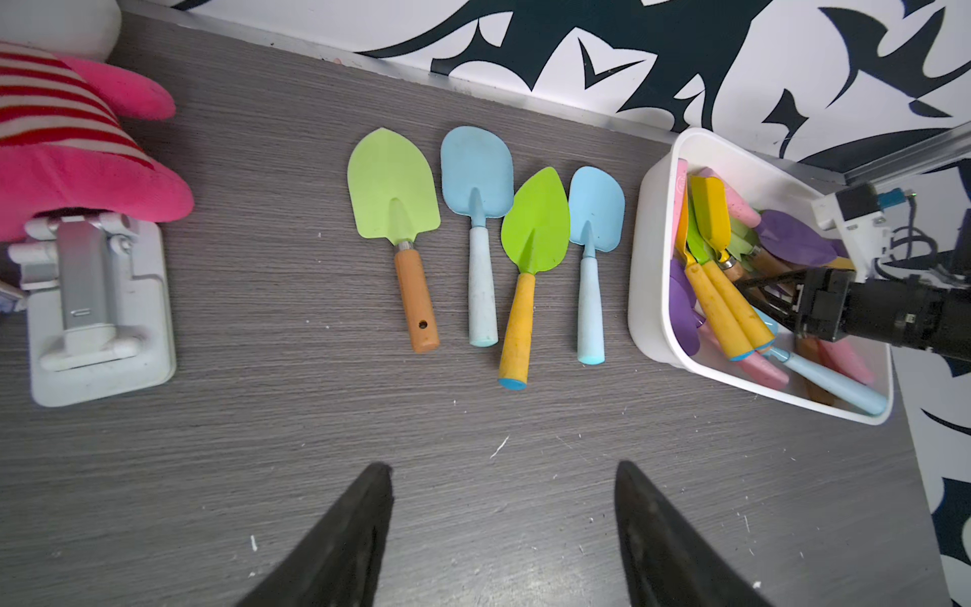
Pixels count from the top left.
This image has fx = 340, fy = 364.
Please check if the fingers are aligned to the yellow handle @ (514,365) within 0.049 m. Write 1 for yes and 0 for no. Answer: 0
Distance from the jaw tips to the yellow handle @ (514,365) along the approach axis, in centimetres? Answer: 16.6 cm
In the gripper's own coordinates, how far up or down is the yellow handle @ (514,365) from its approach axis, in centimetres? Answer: down: 9.2 cm
